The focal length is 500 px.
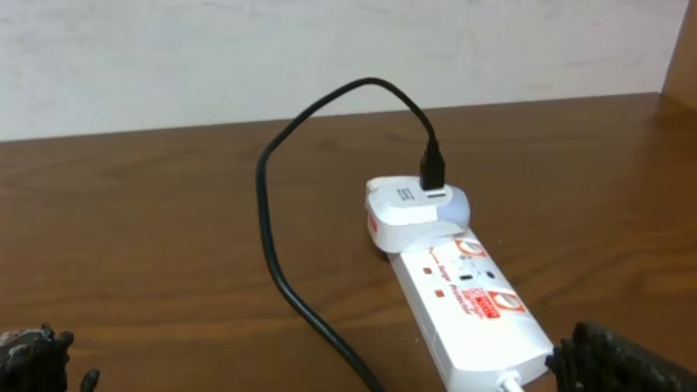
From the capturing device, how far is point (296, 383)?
28.4cm

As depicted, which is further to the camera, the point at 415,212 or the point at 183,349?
the point at 415,212

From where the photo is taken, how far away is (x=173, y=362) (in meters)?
0.296

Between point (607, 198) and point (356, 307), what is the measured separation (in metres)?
0.274

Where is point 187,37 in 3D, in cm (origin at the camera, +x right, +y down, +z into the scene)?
(-18.0, -17.8, 54.2)

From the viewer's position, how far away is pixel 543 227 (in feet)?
1.405

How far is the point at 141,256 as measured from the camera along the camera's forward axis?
385mm

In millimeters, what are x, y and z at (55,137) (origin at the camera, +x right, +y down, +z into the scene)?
(-351, -71, 566)

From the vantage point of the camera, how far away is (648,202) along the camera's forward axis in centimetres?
46.4

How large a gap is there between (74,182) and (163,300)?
0.749ft

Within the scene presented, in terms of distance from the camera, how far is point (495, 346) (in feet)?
0.934

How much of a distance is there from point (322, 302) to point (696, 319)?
244 millimetres

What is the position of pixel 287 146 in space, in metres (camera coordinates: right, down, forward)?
(-0.069, -0.056, 0.552)

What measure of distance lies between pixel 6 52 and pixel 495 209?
53.1cm

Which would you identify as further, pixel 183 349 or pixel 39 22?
pixel 39 22

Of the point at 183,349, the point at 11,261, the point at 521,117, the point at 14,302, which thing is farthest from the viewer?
the point at 521,117

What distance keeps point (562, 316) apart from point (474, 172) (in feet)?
0.636

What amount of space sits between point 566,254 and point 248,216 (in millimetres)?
258

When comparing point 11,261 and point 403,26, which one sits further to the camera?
point 403,26

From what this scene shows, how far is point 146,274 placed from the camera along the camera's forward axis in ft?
1.203

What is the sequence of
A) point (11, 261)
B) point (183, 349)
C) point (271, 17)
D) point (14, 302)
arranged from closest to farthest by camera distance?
point (183, 349) < point (14, 302) < point (11, 261) < point (271, 17)

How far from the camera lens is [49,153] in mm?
544

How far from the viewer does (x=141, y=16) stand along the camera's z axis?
0.519 meters
